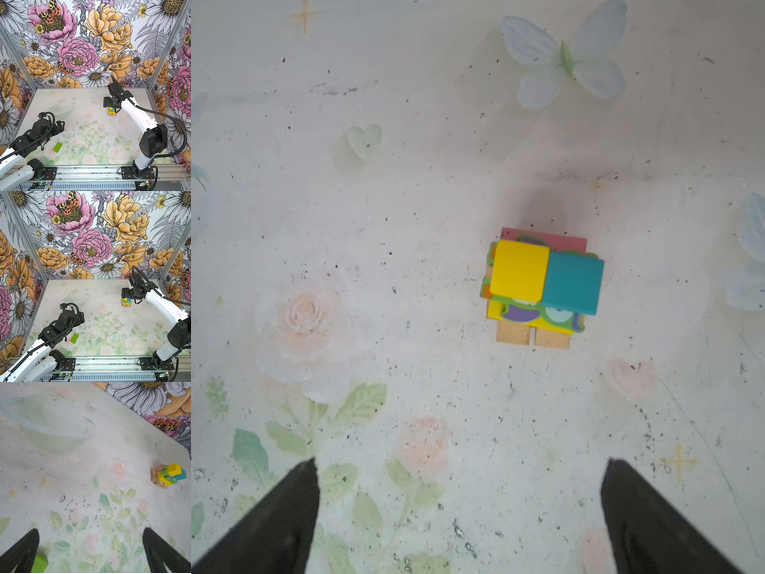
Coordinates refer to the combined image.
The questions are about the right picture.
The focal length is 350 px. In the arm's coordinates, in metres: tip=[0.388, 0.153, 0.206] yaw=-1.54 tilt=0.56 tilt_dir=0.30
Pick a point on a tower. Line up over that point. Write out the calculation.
Tower: at (540, 281)
Going straight down, the gripper lands at: (497, 364)
Error right in the image ≈ 0.031 m
Error up in the image ≈ 0.057 m
Image right, in the arm's axes = (cos(yaw), sin(yaw)) = (cos(-1.54), sin(-1.54)) = (0.031, -1.000)
Image up, in the arm's axes = (-sin(yaw), cos(yaw)) = (1.000, 0.031)
Move = error right × image right + error up × image up = 0.031 × (0.031, -1.000) + 0.057 × (1.000, 0.031) = (0.058, -0.029) m
New position = tip + move = (0.388, 0.153) + (0.058, -0.029) = (0.446, 0.124) m
Distance to move = √(0.058² + (-0.029)²) = 0.065 m
Lined up already (within 0.02 m)? 0.065 ≥ 0.02, so no
